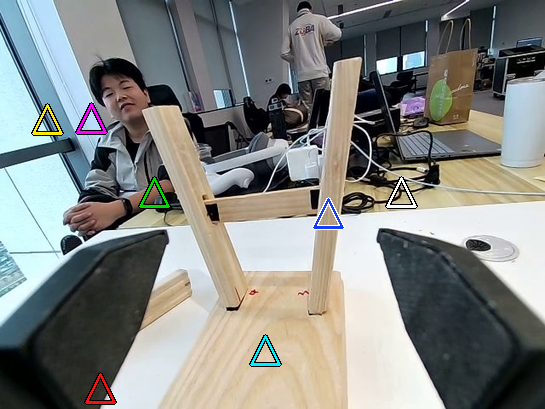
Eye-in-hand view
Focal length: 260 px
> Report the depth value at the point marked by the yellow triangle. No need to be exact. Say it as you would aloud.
Fifty-five inches
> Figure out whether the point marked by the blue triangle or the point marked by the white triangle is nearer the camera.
The point marked by the blue triangle
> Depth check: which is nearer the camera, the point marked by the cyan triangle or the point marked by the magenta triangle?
The point marked by the cyan triangle
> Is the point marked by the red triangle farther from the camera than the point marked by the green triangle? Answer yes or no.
No
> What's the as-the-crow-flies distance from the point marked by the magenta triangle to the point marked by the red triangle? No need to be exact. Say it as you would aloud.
Sixty-five inches
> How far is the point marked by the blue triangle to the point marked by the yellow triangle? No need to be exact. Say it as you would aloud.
Seventy-two inches
